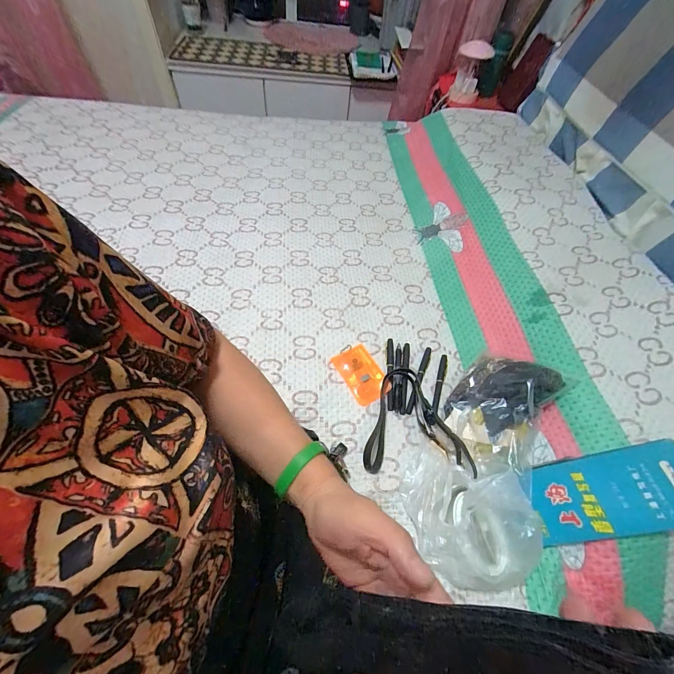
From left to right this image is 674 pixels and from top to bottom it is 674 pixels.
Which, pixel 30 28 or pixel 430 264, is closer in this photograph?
pixel 430 264

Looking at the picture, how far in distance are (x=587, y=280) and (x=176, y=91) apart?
1.911 metres

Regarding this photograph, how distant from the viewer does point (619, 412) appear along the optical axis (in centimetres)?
45.5

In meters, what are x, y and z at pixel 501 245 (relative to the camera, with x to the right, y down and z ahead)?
(0.361, -0.200, 0.674)

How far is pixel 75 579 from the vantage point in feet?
0.490

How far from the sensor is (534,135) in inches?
36.58

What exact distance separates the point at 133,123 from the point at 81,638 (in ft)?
4.023

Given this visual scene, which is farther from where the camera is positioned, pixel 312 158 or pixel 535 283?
pixel 312 158

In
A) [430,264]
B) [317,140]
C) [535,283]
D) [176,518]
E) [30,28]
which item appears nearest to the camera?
[176,518]

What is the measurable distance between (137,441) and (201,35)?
209.6cm

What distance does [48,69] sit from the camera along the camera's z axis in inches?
48.58

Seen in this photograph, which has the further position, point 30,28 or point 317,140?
point 30,28

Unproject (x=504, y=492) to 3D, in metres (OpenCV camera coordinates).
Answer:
(0.215, 0.199, 0.394)

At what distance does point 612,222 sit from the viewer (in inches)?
29.43

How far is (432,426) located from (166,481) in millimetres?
422

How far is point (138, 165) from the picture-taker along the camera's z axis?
0.836 meters

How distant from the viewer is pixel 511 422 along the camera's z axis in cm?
47.7

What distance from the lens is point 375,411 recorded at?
0.535 meters

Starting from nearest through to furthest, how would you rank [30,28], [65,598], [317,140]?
[65,598]
[317,140]
[30,28]

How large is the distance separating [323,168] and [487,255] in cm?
55.2

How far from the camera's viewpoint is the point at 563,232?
680mm

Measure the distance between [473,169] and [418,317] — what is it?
1.507ft

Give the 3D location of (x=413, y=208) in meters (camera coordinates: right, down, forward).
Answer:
(0.207, -0.350, 0.838)
